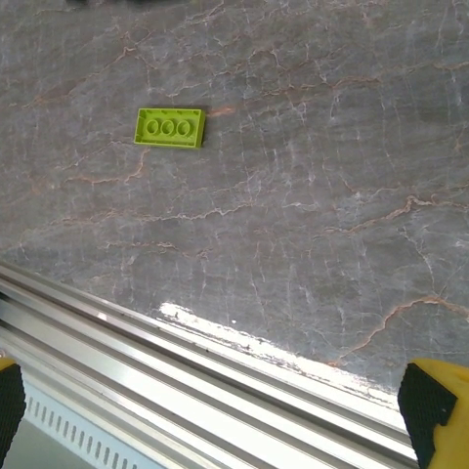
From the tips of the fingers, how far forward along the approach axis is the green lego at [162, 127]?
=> 27.0 centimetres.
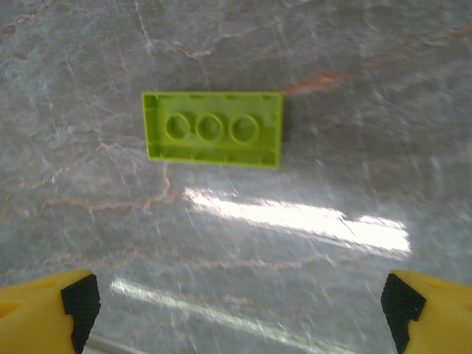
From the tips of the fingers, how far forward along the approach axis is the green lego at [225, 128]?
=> 5.6 centimetres.
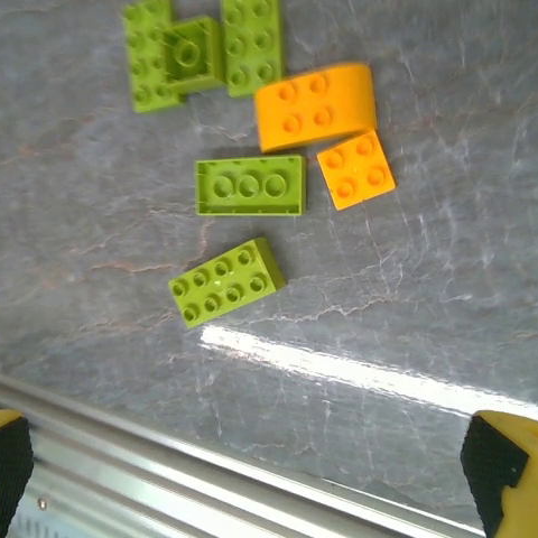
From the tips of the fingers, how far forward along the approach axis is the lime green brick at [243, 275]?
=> 15.1 centimetres.
